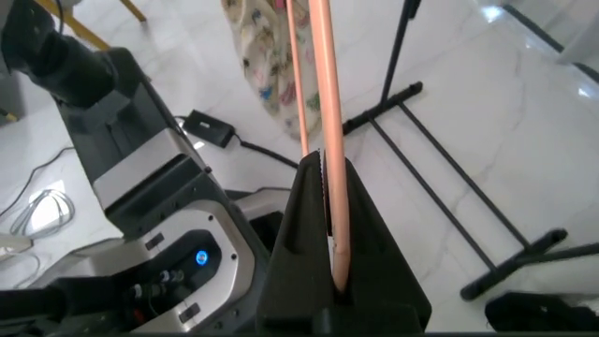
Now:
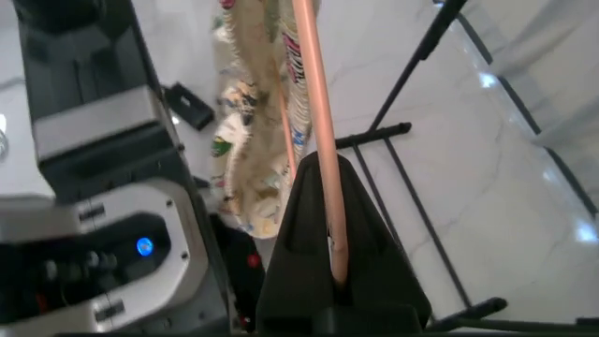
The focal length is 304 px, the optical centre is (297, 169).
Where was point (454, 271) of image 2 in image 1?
[502, 215]
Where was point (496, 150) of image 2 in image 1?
[518, 82]
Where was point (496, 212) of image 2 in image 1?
[533, 145]
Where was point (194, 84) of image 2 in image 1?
[209, 107]
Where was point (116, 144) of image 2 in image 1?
[157, 182]
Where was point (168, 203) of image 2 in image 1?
[210, 218]
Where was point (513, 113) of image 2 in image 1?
[528, 39]
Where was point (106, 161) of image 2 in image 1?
[153, 198]
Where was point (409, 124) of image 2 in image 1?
[420, 84]
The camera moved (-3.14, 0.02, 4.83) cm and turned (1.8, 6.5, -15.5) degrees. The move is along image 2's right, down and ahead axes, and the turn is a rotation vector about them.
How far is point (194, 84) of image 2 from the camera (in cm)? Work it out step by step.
Match in image 1: (209, 107)
Lens distortion: small
Without the rotation = (209, 107) rotated by (-1.8, -6.5, 15.5) degrees = (191, 88)
Parallax in y = 88 - 84 = 4 px, too small to triangulate
Depth by eye ≈ 123.4 cm
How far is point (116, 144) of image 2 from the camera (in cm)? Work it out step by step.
Match in image 1: (157, 182)
Lens distortion: small
Without the rotation = (157, 182) rotated by (-1.8, -6.5, 15.5) degrees = (114, 147)
Parallax in y = 147 - 144 = 3 px, too small to triangulate
Depth by eye ≈ 35.0 cm
